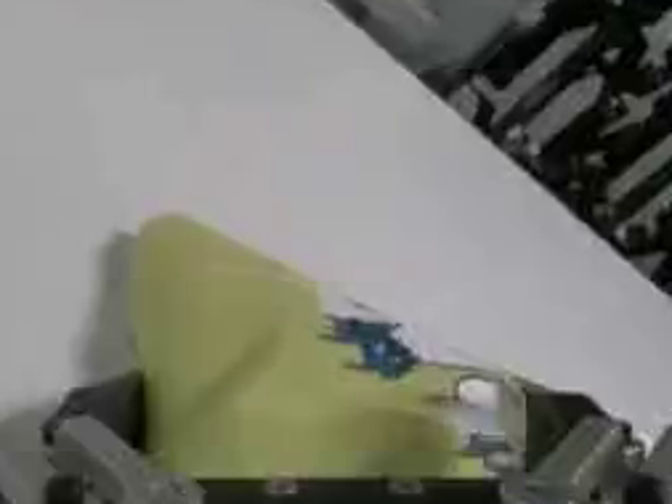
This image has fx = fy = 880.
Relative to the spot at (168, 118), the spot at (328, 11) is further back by 22.9 centimetres.
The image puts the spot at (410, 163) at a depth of 48.4 centimetres.
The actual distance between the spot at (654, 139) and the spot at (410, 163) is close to 90.7 centimetres.
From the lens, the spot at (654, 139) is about 128.2 centimetres away.
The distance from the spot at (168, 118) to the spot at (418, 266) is 13.9 centimetres.
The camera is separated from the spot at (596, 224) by 133.7 centimetres.
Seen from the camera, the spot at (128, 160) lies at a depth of 28.6 centimetres.
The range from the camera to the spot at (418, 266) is 40.1 centimetres.
